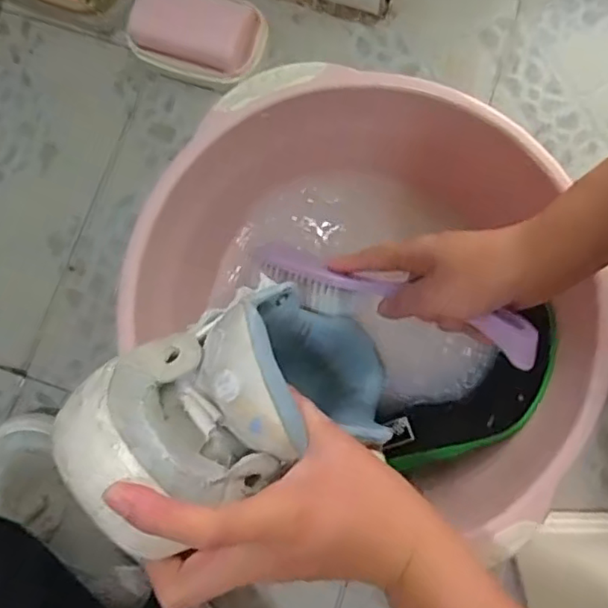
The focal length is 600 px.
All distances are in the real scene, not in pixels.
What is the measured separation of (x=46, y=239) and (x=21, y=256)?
0.025 meters

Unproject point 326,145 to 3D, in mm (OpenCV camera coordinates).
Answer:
(17, -121, 450)

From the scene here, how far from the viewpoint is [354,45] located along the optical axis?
1.773 ft

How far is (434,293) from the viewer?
35.7cm

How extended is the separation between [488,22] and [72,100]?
392 mm

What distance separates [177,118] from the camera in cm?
54.1

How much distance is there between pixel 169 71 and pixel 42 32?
13.2 centimetres

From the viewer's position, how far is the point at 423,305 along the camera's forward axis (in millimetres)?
365

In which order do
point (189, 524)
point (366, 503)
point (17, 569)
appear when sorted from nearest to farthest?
1. point (189, 524)
2. point (366, 503)
3. point (17, 569)

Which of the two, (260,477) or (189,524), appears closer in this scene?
(189,524)

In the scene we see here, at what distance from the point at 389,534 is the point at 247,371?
0.102m

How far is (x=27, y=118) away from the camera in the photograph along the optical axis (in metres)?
0.545

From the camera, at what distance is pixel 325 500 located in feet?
0.943

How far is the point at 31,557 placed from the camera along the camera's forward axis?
14.46 inches

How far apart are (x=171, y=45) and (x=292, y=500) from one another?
40.9cm

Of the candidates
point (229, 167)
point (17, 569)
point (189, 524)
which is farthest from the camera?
point (229, 167)

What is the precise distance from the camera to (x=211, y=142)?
399 mm

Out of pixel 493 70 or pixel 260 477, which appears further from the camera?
pixel 493 70

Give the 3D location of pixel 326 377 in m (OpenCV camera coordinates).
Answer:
(0.017, 0.054, 0.450)

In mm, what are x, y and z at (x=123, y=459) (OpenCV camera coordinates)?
(-72, 62, 252)

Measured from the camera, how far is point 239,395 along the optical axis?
0.978 feet

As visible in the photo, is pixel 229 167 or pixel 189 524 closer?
pixel 189 524

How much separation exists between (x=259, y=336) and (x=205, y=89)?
31.1 cm
